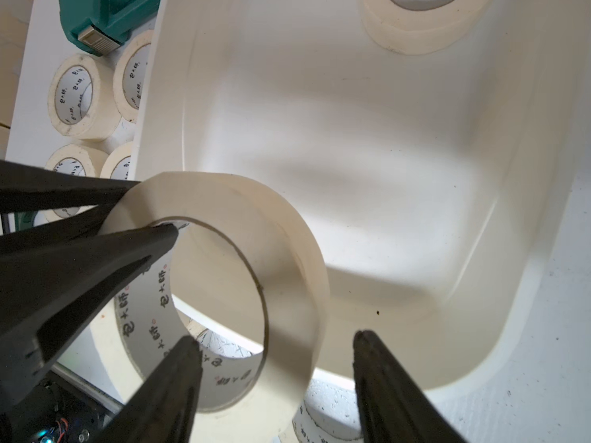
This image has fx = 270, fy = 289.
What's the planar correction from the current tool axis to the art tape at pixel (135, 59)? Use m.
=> Go 0.178 m left and 0.086 m up.
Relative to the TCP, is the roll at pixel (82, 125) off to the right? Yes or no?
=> No.
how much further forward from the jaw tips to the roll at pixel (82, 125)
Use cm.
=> 30.6 cm ahead.
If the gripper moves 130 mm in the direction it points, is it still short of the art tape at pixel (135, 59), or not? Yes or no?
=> Yes.
